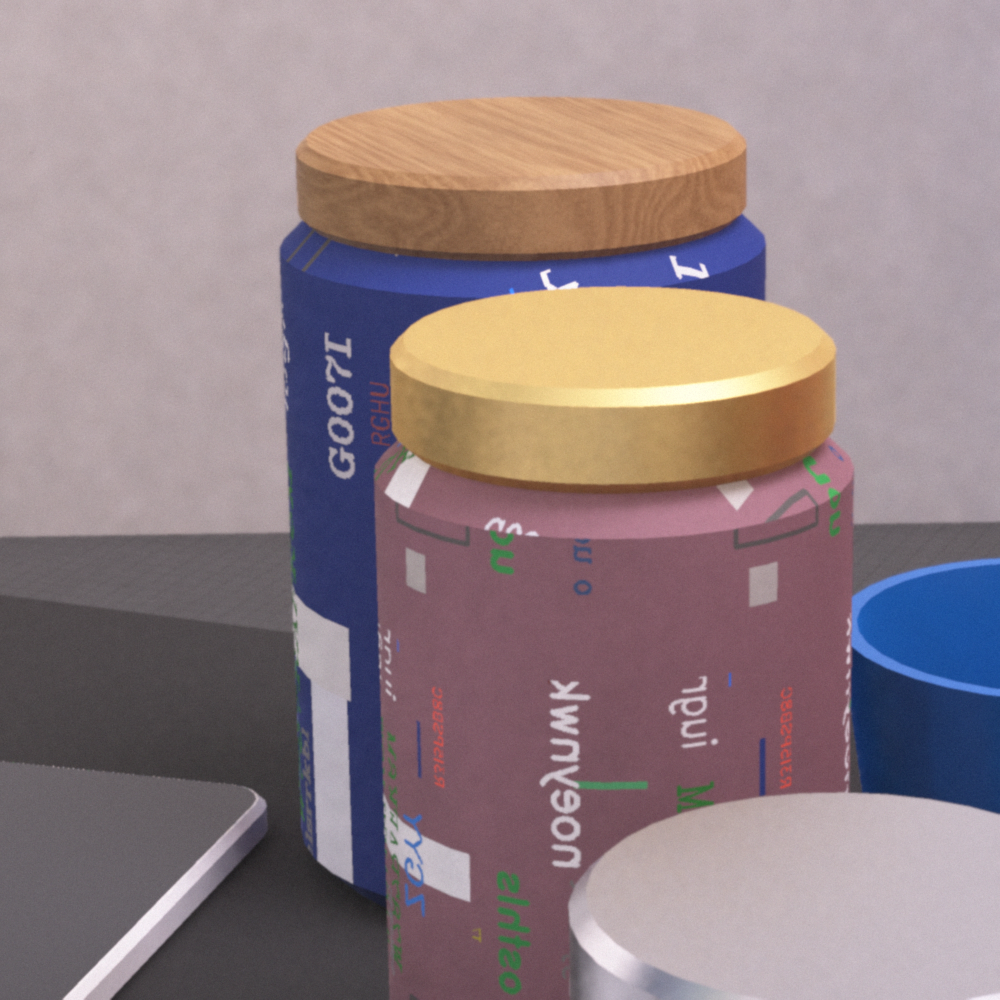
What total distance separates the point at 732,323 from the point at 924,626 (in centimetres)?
9.8

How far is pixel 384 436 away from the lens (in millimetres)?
579

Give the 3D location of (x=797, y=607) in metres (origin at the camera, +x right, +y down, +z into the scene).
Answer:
(0.042, 0.015, 0.466)

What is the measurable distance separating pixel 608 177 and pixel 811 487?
0.12m

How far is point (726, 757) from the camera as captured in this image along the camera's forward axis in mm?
464

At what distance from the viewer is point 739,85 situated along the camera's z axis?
354.6cm

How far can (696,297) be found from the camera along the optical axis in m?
0.50

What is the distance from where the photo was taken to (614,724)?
18.09 inches

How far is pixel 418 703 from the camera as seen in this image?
47.5 centimetres

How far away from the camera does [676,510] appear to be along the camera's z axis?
454 mm

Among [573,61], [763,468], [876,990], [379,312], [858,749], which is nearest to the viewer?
[876,990]

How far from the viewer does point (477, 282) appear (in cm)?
56.6

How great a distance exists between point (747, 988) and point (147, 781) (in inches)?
12.78

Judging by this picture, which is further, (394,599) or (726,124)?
(726,124)

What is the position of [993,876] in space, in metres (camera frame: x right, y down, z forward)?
(0.056, 0.043, 0.374)

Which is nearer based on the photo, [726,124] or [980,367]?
[726,124]

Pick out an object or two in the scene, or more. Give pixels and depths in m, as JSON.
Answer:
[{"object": "jar", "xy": [596, 603], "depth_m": 0.455}]

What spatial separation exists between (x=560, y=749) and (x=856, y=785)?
219 mm
